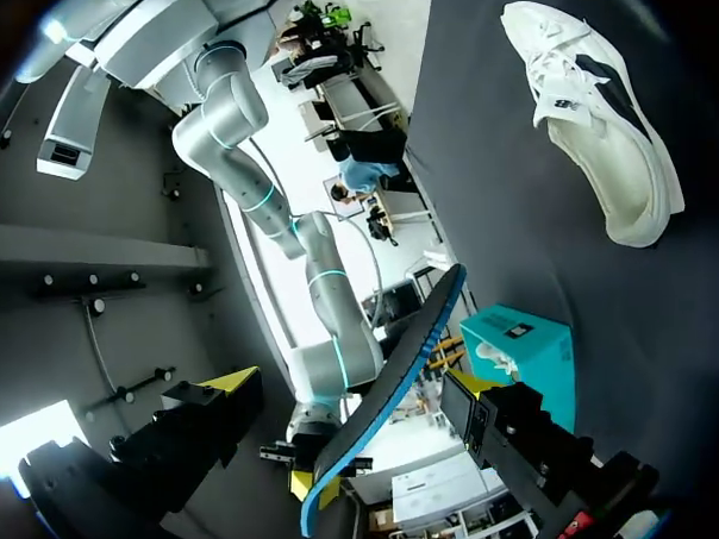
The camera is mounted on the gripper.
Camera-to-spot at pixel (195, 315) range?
266 cm or so.
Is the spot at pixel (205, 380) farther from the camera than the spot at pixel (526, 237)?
Yes.
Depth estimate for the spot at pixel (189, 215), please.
The camera is 302 cm from the spot at pixel (189, 215).
